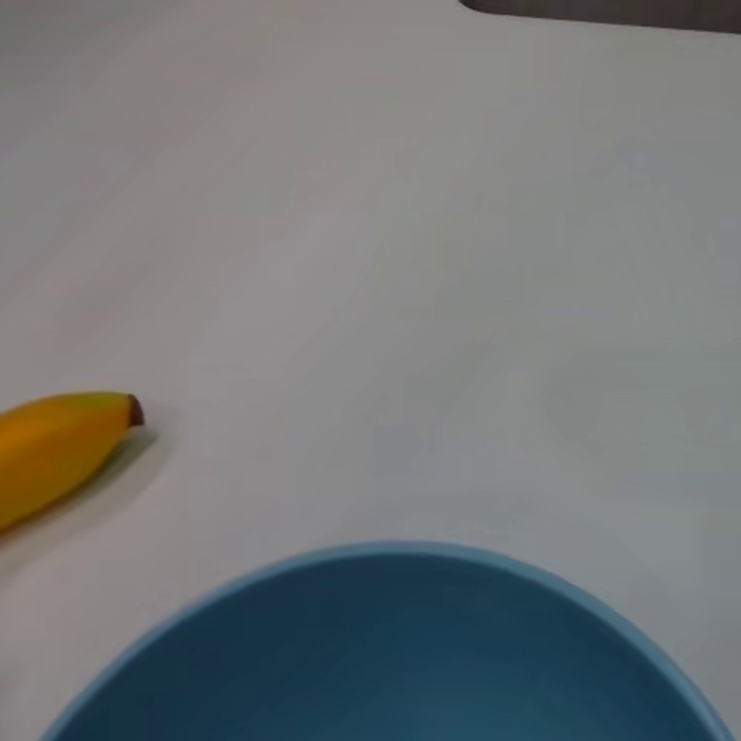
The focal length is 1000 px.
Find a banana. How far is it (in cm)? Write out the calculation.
Location: (42, 454)
Endpoints: (22, 405), (69, 494)
Apparent size = √((69 − 22)² + (494 − 405)²) = 101 px
Actual size ≈ 3.5 cm
Depth = focal length × actual size ÷ apparent size = 1000 × 3.5 ÷ 101 = 34.7 cm
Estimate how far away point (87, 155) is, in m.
0.54
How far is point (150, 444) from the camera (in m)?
0.37
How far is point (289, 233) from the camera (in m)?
0.45
